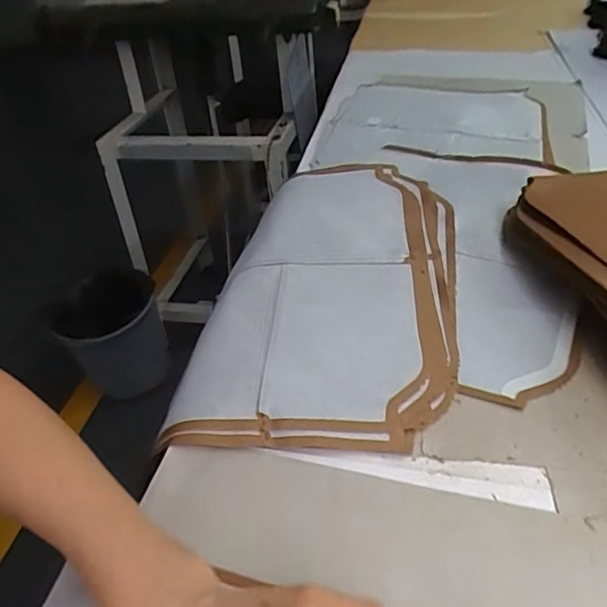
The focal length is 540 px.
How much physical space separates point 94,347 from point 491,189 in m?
1.04

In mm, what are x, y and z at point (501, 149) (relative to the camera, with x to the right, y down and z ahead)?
(297, -231, 815)

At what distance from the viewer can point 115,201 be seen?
140.0 centimetres

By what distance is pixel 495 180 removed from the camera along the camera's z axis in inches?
28.03

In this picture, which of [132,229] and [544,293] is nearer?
[544,293]

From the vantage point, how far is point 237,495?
37.3cm

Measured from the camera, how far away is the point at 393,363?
44.5 cm

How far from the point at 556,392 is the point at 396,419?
13.7cm

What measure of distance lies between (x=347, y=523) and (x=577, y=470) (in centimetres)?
16.8

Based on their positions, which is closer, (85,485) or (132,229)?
(85,485)

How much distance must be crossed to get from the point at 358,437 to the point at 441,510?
0.08 m

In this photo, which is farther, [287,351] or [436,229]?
[436,229]

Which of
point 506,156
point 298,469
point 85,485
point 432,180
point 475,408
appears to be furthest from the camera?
point 506,156

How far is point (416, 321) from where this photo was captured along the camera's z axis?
486 mm

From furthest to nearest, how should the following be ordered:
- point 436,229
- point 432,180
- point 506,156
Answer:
point 506,156 > point 432,180 > point 436,229

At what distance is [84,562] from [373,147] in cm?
71.8

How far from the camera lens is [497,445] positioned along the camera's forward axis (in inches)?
15.63

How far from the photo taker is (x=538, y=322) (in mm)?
503

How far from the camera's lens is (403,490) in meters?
0.37

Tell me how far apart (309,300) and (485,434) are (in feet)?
0.66

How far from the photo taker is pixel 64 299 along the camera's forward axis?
1.45 metres

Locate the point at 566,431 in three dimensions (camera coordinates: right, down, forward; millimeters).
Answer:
(197, 96, 407)

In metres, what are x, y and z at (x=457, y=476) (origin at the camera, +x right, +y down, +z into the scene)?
(0.107, 0.121, 0.378)
